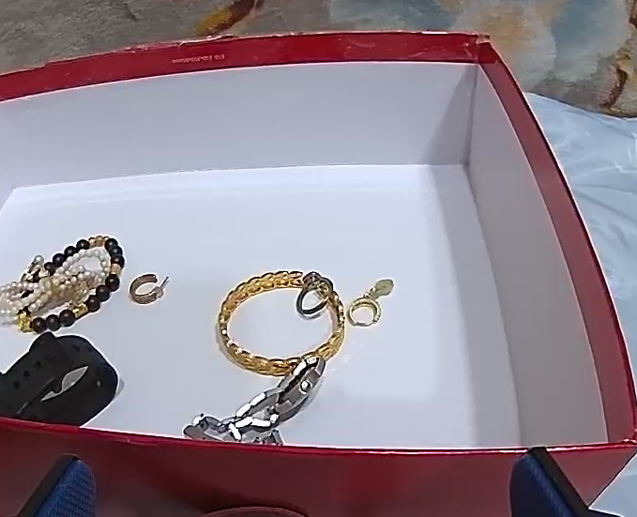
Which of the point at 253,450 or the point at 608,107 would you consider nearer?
the point at 253,450

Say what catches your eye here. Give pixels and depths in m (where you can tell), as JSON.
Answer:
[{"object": "silver watch", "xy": [265, 408], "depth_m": 0.237}, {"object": "black watch", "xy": [49, 385], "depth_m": 0.210}, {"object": "red box", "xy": [396, 493], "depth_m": 0.143}, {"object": "gold chain bangle", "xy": [279, 319]}, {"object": "small gold ear cuff", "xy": [144, 288], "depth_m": 0.295}]

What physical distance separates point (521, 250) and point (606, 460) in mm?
125

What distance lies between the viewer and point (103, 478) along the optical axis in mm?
150

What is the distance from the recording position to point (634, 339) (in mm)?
275

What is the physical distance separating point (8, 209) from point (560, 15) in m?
0.401

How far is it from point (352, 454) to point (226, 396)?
12.4 centimetres

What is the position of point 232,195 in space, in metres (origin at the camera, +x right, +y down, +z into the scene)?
(-0.051, -0.038, 0.345)

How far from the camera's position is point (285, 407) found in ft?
0.761

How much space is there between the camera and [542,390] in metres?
0.204

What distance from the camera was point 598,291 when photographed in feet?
0.527

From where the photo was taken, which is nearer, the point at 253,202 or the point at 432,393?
the point at 432,393

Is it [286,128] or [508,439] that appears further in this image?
[286,128]

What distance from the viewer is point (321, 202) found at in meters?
0.335

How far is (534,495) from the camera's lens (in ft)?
0.302

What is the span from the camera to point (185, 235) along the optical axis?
12.74 inches

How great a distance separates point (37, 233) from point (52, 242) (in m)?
0.019

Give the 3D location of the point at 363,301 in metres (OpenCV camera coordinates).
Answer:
(0.022, 0.021, 0.279)
